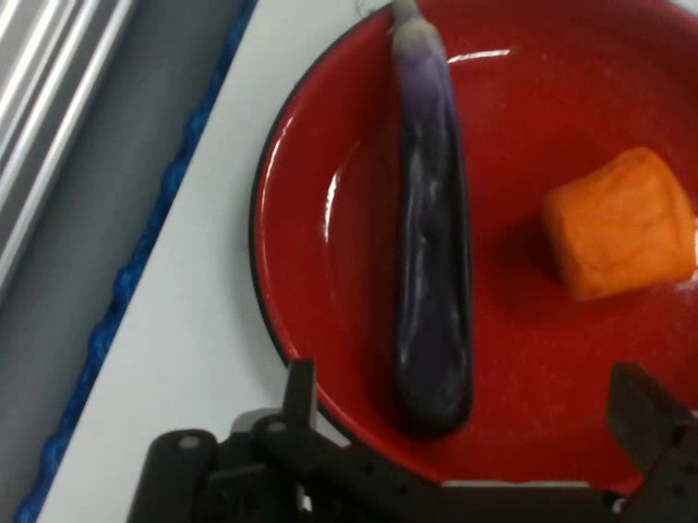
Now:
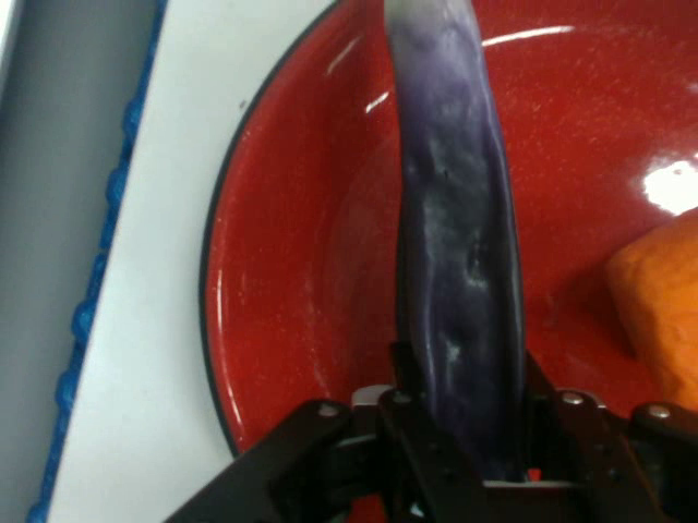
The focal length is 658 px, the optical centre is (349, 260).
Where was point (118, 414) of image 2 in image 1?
[172, 296]
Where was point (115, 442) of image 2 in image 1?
[166, 317]
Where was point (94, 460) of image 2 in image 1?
[148, 329]
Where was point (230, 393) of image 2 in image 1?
[264, 267]
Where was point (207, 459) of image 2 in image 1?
[235, 335]
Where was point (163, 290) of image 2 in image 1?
[219, 209]
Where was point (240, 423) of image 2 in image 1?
[269, 288]
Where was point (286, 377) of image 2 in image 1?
[304, 269]
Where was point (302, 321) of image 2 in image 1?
[320, 235]
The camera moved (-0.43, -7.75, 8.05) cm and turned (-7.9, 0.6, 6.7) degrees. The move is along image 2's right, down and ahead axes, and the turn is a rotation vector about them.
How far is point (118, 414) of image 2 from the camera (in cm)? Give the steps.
In image 1: (172, 296)
Lens distortion: small
With the camera's turn undone = (172, 296) rotated by (7.9, -0.6, -6.7) degrees = (165, 226)
Disparity in y = 226 − 414 = -188 px
Pixels from centre = 226 − 260 = -34 px
Depth = (focal length × move down − pixels from centre × move ahead) ÷ disparity = (658 × (-7.75) − (-34) × 8.05) ÷ (-188) = (-5099.5 − (-273.7)) ÷ (-188) = -4825.8 ÷ (-188) = 25.7 cm
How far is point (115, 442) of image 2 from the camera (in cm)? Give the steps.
In image 1: (166, 317)
Lens distortion: small
With the camera's turn undone = (166, 317) rotated by (7.9, -0.6, -6.7) degrees = (162, 248)
Disparity in y = 248 − 442 = -194 px
Pixels from centre = 248 − 260 = -12 px
Depth = (focal length × move down − pixels from centre × move ahead) ÷ disparity = (658 × (-7.75) − (-12) × 8.05) ÷ (-194) = (-5099.5 − (-96.6)) ÷ (-194) = -5002.9 ÷ (-194) = 25.8 cm
